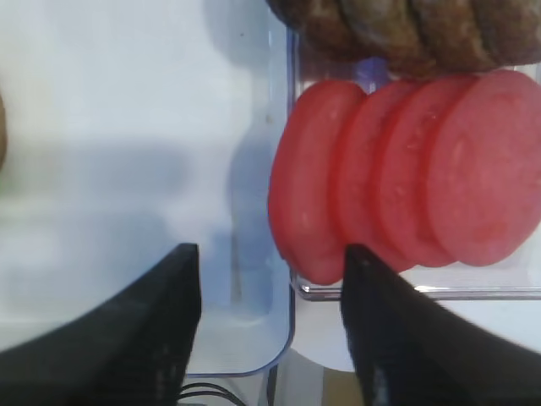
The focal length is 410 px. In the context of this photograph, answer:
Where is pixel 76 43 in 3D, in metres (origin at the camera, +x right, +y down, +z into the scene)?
(-0.088, -0.066, 0.187)

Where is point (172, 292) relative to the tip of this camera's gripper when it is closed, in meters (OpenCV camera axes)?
(-0.022, -0.002, -0.029)

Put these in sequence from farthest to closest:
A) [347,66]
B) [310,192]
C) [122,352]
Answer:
[347,66], [310,192], [122,352]

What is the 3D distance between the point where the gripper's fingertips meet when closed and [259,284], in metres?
0.101

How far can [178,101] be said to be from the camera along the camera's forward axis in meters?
0.193

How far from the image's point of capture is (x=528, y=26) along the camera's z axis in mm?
130

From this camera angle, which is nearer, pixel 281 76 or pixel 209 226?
pixel 281 76

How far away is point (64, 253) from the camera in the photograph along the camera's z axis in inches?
8.49

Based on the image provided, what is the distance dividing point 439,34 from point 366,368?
0.105 m

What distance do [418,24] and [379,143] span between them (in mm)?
43

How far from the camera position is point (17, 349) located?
0.064 meters

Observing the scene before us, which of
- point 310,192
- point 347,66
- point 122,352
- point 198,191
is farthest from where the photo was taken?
point 198,191

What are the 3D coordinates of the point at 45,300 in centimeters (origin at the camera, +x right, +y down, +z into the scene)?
(-12.2, 5.9, 22.4)

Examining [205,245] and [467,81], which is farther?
[205,245]

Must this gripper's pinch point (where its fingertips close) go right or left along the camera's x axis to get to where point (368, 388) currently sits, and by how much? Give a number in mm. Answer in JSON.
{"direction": "right", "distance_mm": 23}

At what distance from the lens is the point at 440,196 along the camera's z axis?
0.542 ft

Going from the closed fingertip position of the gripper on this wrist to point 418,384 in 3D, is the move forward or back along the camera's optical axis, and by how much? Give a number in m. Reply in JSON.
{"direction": "back", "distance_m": 0.057}

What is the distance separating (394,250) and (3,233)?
192 millimetres

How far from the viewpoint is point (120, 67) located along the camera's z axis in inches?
7.45

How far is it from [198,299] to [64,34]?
141 mm

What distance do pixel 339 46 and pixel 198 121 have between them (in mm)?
82

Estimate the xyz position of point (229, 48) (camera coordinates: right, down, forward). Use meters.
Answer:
(-0.020, -0.064, 0.186)

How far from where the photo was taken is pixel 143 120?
0.196 m

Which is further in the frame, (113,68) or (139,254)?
(139,254)

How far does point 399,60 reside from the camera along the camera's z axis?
144mm

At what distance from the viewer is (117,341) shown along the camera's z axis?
0.067m

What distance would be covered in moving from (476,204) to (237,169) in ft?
0.353
